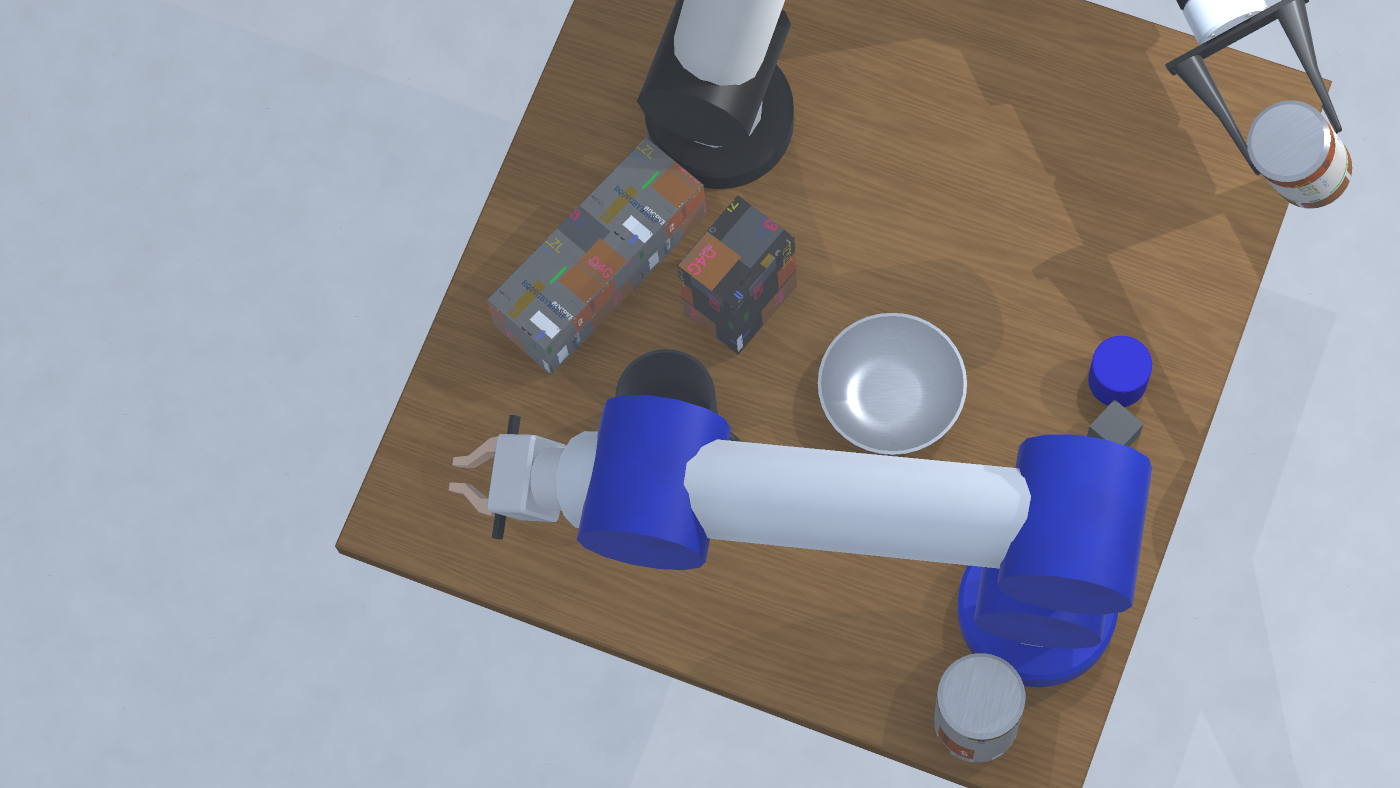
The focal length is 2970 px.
Is it point (385, 420) or the box at (737, 274) that's farther from the camera? point (385, 420)
Guess how far point (979, 459) is from the lens. roughly 2.7 metres
Compared with point (638, 273), is point (83, 17) closer to the camera? Answer yes or no. no
how far away is the block at (1116, 425) from the camera in this shot roughly 2.7 metres
If I'm looking through this camera, how far away is the cylinder at (1120, 370)? roughly 2.7 metres
Camera-to-point (694, 207) range? roughly 2.7 metres
Hey, which is nearer the camera, point (1010, 97) or point (1004, 558)? point (1004, 558)
